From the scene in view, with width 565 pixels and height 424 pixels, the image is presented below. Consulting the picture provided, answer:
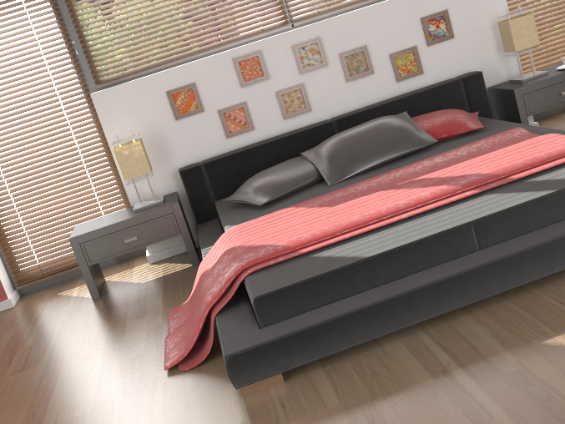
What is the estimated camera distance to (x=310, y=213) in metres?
3.69

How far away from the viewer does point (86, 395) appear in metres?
3.24

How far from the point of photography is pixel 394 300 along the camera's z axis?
276 centimetres

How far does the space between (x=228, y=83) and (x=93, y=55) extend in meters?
0.95

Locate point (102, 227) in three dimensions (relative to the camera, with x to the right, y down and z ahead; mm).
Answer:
(-1103, 94, 4543)

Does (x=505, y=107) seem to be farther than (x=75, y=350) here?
Yes

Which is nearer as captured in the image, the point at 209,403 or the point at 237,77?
the point at 209,403

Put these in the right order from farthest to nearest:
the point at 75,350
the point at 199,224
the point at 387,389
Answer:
1. the point at 199,224
2. the point at 75,350
3. the point at 387,389

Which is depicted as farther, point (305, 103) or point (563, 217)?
point (305, 103)

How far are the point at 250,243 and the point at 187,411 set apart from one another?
887 millimetres

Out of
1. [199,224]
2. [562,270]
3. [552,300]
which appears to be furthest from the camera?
[199,224]

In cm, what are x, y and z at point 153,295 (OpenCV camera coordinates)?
(-75, 49, 435)

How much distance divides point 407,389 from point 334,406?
0.83ft

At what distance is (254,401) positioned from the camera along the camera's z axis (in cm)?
271

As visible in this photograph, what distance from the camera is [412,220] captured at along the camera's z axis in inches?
124

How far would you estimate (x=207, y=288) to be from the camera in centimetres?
334

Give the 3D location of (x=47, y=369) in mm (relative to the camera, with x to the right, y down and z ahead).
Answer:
(-1167, 783, 3701)

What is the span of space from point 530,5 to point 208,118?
100 inches

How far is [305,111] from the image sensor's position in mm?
5041

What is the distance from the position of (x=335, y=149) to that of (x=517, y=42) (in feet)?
5.05

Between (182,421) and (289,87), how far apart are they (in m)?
2.81

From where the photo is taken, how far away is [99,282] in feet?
15.7

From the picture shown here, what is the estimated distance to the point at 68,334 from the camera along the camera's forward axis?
4.14 meters
